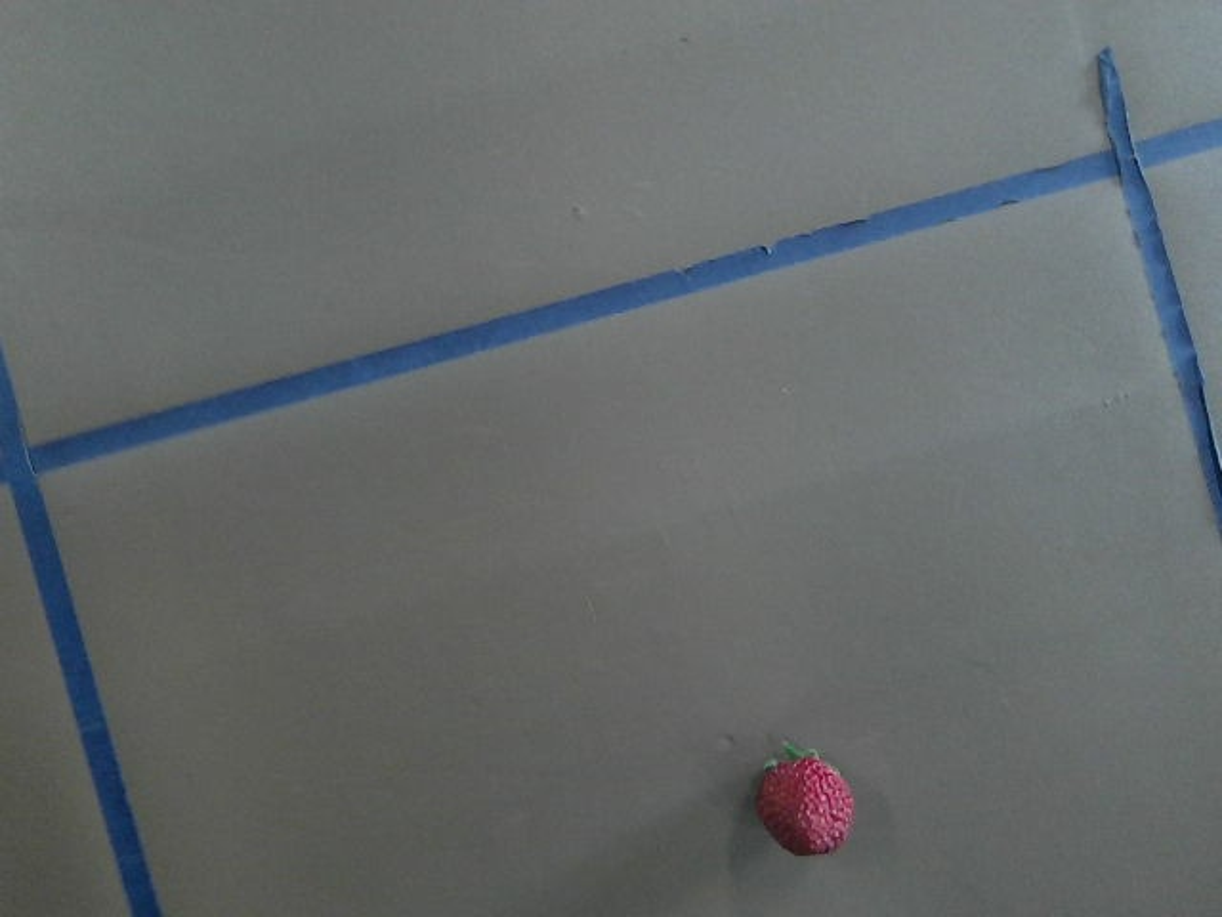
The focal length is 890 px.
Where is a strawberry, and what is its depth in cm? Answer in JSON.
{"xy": [804, 803], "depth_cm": 28.4}
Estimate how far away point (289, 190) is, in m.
0.306
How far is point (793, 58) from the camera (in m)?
0.314
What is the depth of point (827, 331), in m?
0.313
